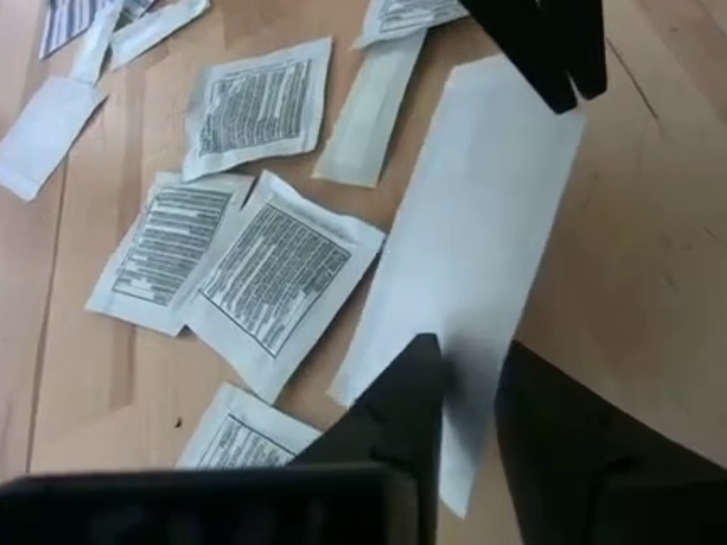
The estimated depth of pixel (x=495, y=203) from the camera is 10.8 cm.
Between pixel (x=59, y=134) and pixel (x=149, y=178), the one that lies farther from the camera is pixel (x=59, y=134).
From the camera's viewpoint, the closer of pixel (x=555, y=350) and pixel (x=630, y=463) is pixel (x=630, y=463).
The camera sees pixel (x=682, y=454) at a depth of 6.0 cm.
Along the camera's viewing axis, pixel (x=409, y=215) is 12.9 cm out.
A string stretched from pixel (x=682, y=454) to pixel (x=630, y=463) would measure 0.7 cm.
